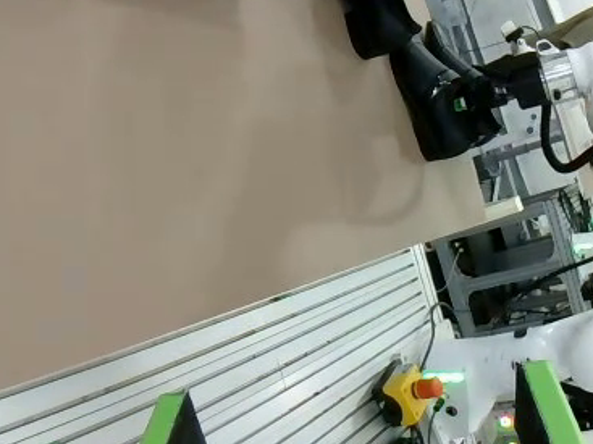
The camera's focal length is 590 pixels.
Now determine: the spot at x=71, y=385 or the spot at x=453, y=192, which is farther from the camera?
spot at x=453, y=192

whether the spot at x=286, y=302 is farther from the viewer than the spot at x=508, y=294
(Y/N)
N.

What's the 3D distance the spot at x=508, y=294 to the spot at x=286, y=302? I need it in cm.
230.9

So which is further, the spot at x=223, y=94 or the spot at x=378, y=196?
spot at x=378, y=196

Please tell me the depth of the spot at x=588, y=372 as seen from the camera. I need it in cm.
84.0

